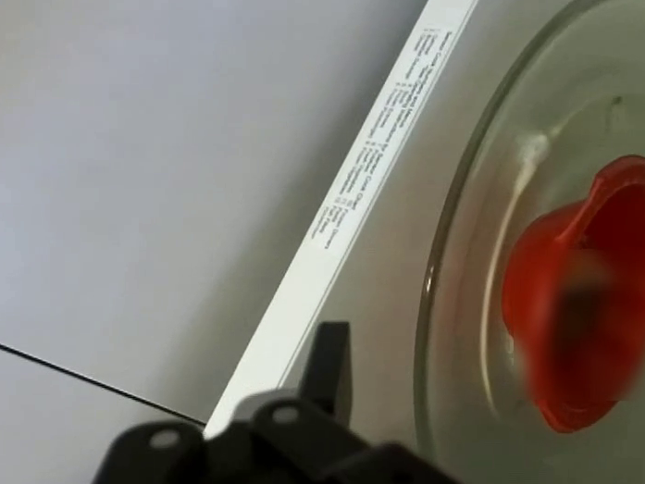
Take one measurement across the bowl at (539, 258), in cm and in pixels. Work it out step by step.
Physical size: about 13.8 cm
Opposite edges: (557, 431), (610, 163)
Apparent size = sqrt((610 - 557)^2 + (431 - 163)^2) = 273 px
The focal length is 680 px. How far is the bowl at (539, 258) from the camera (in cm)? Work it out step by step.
Depth = focal length * physical size / apparent size = 680 * 13.8 / 273 = 34.4 cm
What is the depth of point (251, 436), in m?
0.112
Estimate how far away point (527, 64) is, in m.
0.330
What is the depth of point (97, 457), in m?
0.311
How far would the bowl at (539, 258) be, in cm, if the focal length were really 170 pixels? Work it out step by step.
Depth = focal length * physical size / apparent size = 170 * 13.8 / 273 = 8.6 cm
